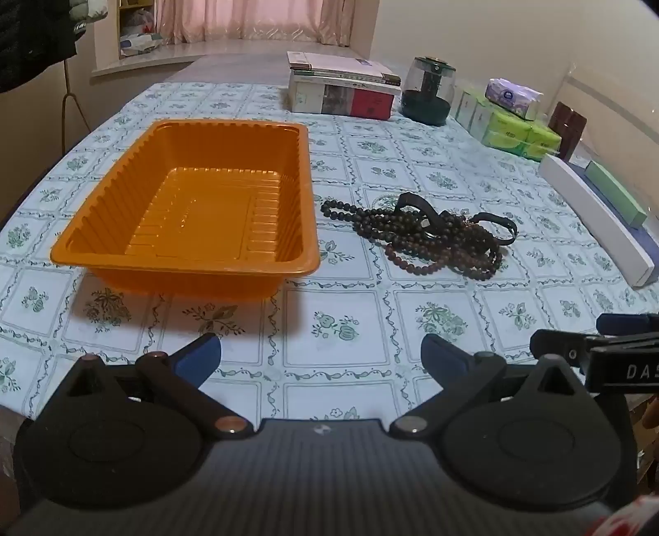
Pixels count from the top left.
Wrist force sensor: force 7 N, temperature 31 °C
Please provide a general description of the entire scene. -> A table covered with a white cloth bearing a green leaf pattern holds an orange plastic tray and a tangled pile of dark beaded strands. Towards the back are stacked boxes or books, a dark container with a clear upper part, and green packages with a purple one on top. A black gripper occupies the foreground, and pink curtains hang at a window in the background.
Could you figure out which of the spot at pixel [136, 158] and the spot at pixel [197, 351] is farther away? Tell me briefly. -> That's the spot at pixel [136, 158].
Please tell me whether the orange tray at [304, 173] or the spot at pixel [414, 51] is farther from the camera. Tell me briefly. -> My answer is the spot at pixel [414, 51].
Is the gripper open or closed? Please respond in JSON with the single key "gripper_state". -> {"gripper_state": "open"}
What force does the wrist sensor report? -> 7 N
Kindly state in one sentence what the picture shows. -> The picture shows a black gripper facing a table with a patterned cloth, on which there are an orange tray, a pile of beaded strands and various boxes and packages.
From the camera's point of view, is the spot at pixel [316, 122] more than 920 mm away? Write 1 for yes and 0 for no. -> 0
